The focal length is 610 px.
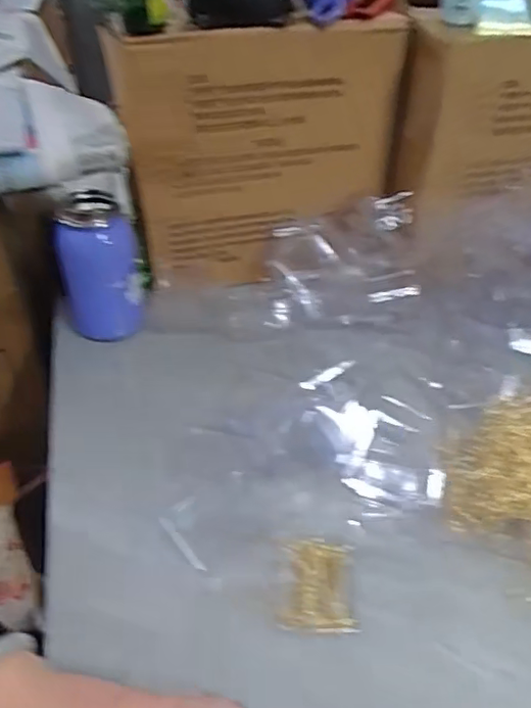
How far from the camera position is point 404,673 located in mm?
396

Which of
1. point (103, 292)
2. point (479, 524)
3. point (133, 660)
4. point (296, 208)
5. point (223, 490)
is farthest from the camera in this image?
point (296, 208)

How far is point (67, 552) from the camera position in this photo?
465 millimetres

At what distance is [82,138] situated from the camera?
2.089ft

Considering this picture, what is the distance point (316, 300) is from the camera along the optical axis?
701 millimetres

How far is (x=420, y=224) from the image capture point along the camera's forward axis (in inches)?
25.66

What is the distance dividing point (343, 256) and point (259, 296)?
10.7 centimetres

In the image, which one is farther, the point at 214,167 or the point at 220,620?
the point at 214,167

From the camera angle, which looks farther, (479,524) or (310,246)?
(310,246)

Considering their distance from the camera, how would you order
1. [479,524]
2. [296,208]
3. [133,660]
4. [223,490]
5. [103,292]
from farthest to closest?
[296,208]
[103,292]
[223,490]
[479,524]
[133,660]

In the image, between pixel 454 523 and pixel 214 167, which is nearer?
pixel 454 523

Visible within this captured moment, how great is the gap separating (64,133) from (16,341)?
11.52 inches

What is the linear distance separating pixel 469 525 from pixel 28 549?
0.566 m

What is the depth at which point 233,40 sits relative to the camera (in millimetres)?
579

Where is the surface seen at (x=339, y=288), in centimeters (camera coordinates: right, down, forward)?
(8.4, -7.4, 69.5)

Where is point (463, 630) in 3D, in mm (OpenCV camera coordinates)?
(138, 193, 415)

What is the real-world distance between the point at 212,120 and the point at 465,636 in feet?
1.676

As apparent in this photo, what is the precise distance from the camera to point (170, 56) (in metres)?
0.583

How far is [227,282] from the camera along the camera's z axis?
2.399 feet

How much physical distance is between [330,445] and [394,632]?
17.1cm

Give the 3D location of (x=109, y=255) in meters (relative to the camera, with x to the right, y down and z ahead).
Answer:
(-0.152, -0.095, 0.602)

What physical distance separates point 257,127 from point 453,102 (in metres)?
0.203

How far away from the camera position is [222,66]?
589mm
